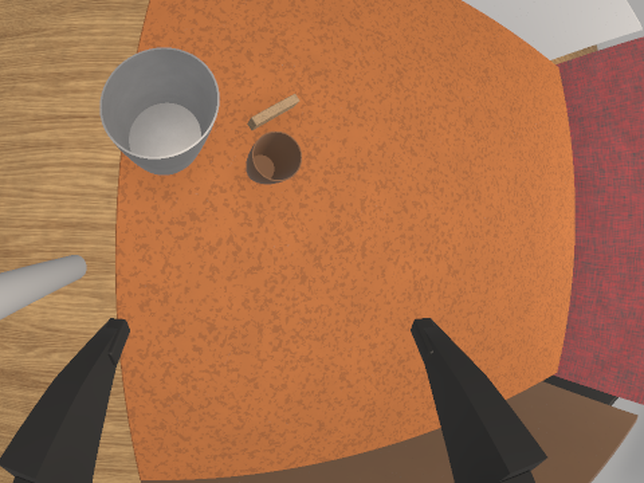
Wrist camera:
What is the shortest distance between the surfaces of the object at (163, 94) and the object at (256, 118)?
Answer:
5.8 centimeters
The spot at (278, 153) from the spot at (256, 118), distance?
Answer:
5.2 centimeters
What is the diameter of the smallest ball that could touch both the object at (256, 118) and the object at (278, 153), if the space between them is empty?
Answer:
2.9 centimeters
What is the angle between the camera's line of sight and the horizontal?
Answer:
66°
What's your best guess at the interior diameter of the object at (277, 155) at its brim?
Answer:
5.2 centimeters
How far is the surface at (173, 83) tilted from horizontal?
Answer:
86°
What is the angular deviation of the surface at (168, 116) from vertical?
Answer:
90°
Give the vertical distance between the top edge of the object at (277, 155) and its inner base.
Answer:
7.7 centimeters
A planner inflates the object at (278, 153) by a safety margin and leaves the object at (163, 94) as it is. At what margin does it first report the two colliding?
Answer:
4.8 centimeters
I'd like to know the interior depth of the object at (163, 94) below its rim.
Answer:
12.5 centimeters
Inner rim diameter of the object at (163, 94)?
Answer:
10.5 centimeters
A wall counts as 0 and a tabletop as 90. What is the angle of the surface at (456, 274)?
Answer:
90°
